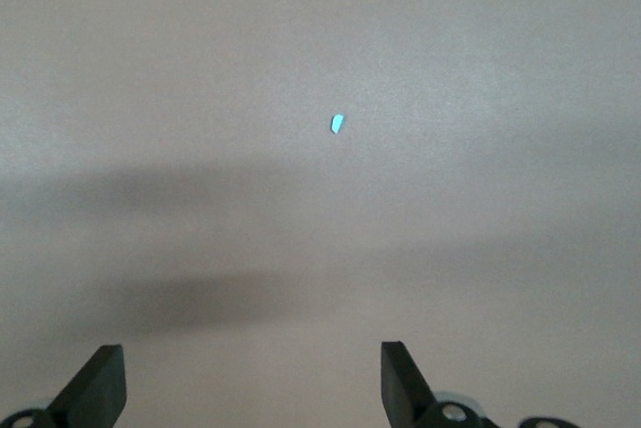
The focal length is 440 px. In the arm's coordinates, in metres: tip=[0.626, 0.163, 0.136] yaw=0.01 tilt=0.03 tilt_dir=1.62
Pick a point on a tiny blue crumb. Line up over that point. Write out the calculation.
Tiny blue crumb: at (339, 119)
Going straight down, the gripper lands at: (265, 257)
Offset right in the picture ≈ 0.052 m
Offset up in the picture ≈ 0.093 m
Picture right, in the arm's axes = (cos(yaw), sin(yaw)) = (cos(0.01), sin(0.01)) = (1.000, 0.010)
Picture up, in the arm's axes = (-sin(yaw), cos(yaw)) = (-0.010, 1.000)
Move = offset right × picture right + offset up × picture up = 0.052 × (1.000, 0.010) + 0.093 × (-0.010, 1.000) = (0.051, 0.094) m
Goal = tip + move = (0.626, 0.163) + (0.051, 0.094) = (0.677, 0.257) m
Distance to move = √(0.051² + 0.094²) = 0.107 m
Already lined up (within 0.02 m)? 0.107 ≥ 0.02, so no
